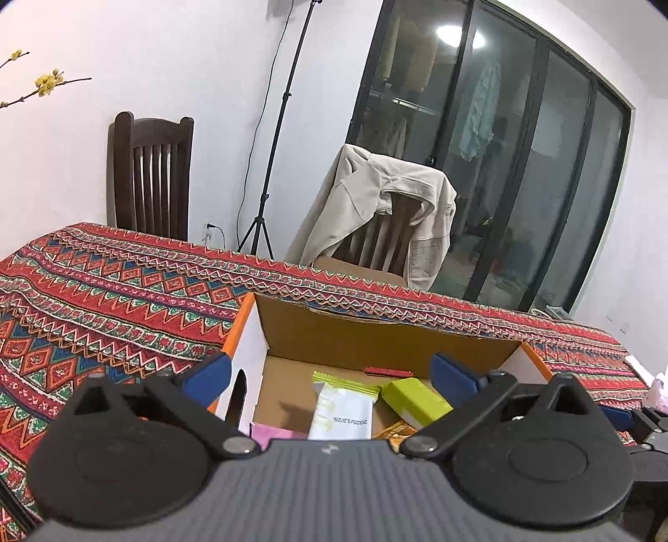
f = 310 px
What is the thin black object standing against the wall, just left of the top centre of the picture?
It is a black tripod stand.
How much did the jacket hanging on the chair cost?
I can't tell the jacket's price from a photo.
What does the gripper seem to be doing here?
It seems to be picking up or placing small packaged items in a box on the table.
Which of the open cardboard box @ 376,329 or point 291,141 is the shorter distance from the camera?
the open cardboard box @ 376,329
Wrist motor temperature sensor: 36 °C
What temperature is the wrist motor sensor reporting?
The wrist motor sensor is reporting 36 °C.
